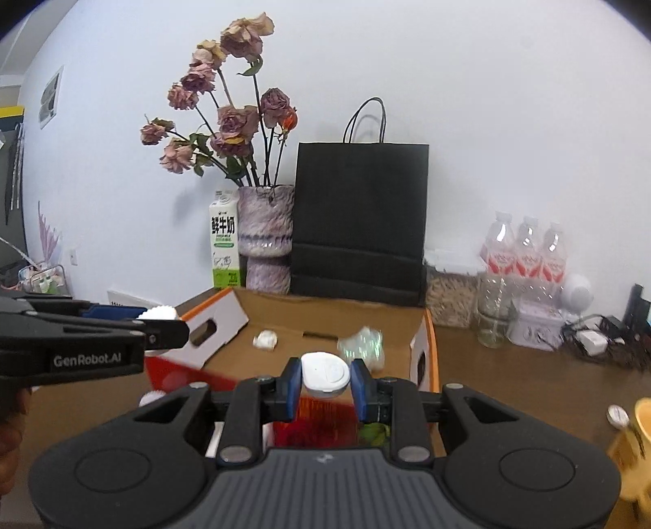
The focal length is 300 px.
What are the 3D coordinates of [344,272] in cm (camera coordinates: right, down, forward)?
(3.2, -4.2, 57.7)

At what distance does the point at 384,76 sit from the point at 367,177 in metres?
0.261

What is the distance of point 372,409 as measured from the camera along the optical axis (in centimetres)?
9.9

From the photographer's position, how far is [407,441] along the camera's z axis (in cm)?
6.2

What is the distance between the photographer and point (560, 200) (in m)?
0.468

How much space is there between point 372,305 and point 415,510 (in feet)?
1.387

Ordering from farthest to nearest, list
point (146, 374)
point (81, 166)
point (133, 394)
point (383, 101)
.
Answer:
point (81, 166), point (383, 101), point (146, 374), point (133, 394)

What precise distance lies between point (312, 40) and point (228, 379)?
729 mm

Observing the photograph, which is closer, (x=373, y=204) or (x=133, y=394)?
(x=133, y=394)

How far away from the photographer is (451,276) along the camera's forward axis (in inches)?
20.08

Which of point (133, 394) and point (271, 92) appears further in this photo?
point (271, 92)

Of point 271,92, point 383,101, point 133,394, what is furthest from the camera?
point 383,101

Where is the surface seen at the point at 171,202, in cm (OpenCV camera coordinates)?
(-48.2, -28.4, 82.2)

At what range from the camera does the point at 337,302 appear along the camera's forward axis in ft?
1.548

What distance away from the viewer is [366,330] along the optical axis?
0.399 metres

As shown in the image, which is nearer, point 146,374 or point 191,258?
point 146,374

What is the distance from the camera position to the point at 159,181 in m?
0.816

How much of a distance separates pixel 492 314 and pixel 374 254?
24.3 centimetres

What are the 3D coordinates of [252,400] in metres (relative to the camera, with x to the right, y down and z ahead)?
(-0.022, 0.031, 0.082)

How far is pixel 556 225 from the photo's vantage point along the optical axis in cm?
47.2

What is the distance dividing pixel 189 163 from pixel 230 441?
0.614 metres

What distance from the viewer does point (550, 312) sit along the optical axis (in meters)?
0.458

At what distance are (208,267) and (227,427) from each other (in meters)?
0.852
